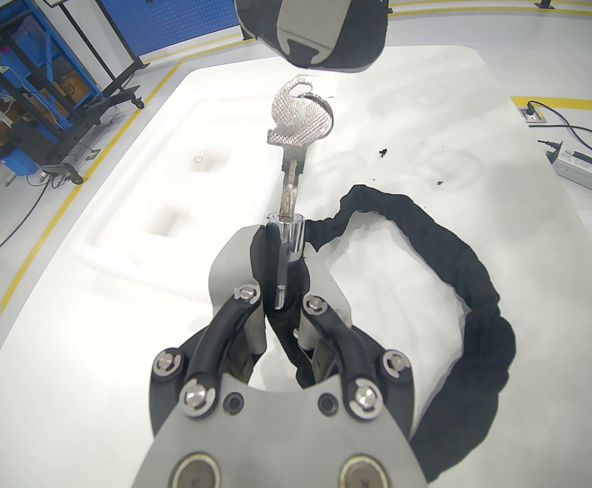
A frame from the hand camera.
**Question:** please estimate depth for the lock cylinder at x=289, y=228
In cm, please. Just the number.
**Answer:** 10.7

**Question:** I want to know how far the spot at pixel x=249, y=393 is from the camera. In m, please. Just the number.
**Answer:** 0.060

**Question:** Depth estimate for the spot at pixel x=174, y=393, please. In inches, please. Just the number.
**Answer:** 2.5

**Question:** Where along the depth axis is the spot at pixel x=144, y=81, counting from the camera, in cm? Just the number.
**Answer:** 242.4

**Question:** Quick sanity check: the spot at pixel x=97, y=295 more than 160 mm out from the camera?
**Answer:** Yep

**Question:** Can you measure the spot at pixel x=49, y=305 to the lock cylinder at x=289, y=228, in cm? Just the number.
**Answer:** 31.7

